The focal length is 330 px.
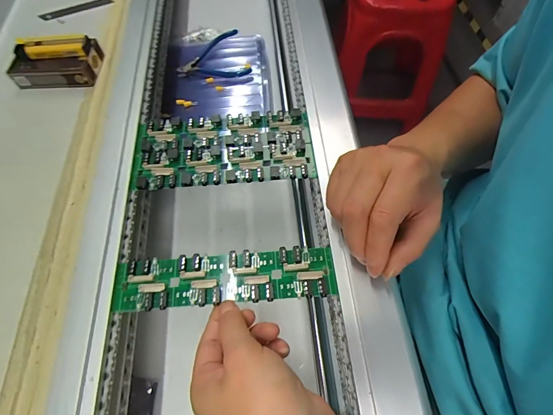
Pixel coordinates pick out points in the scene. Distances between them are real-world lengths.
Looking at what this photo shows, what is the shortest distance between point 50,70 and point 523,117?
0.477m

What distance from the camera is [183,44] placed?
554mm

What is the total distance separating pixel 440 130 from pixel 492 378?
242mm

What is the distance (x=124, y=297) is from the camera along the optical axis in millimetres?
273

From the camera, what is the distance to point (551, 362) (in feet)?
0.752

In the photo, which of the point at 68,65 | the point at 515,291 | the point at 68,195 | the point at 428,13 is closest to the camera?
the point at 515,291

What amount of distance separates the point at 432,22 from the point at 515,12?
2.921 feet

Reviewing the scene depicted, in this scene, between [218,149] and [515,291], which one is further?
[218,149]

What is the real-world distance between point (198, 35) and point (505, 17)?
1691 mm

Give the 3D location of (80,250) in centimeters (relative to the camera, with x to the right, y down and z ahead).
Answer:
(-16.8, 3.6, 27.9)

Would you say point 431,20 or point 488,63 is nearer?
point 488,63

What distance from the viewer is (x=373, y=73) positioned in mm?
1256

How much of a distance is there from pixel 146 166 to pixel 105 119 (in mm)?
82

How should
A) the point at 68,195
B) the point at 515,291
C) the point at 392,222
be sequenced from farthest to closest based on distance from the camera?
1. the point at 68,195
2. the point at 515,291
3. the point at 392,222

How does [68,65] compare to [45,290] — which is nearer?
[45,290]

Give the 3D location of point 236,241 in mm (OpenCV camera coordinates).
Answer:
(-51, 44, 415)

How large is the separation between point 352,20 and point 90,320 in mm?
1081

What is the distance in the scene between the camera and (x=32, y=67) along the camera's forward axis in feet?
1.173

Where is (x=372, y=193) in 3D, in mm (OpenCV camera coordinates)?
(69, -10, 233)

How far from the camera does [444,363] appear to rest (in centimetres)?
32.8

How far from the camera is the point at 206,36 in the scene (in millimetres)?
575

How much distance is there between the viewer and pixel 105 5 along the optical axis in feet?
1.453

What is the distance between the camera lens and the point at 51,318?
25.6cm
